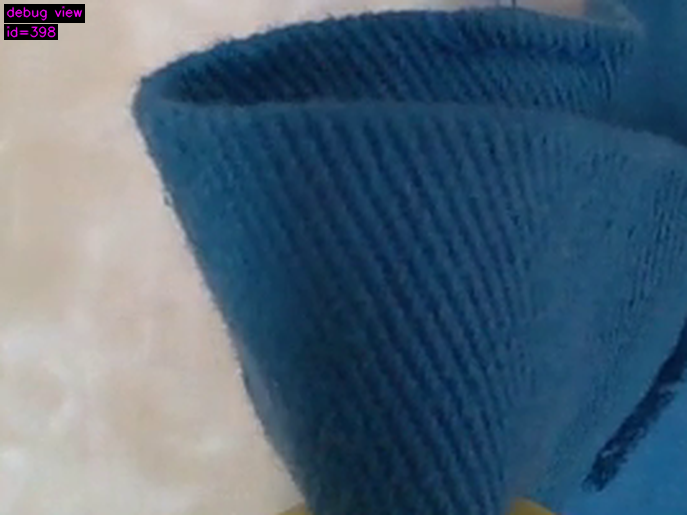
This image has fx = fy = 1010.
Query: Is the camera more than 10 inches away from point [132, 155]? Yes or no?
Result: No.
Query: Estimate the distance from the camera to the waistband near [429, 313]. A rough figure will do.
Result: 3 inches, roughly.
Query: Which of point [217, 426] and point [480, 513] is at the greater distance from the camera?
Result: Point [217, 426], by depth.
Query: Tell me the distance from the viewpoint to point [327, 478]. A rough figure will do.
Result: Approximately 3 inches.
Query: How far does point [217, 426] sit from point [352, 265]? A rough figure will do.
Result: I'd say 6 inches.
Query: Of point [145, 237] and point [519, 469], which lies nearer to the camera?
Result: It's point [519, 469].
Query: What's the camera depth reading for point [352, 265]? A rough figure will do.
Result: 3 inches or so.
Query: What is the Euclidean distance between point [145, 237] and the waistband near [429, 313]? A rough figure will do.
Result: Estimated: 5 inches.
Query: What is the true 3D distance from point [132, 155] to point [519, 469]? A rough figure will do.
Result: The distance is about 5 inches.
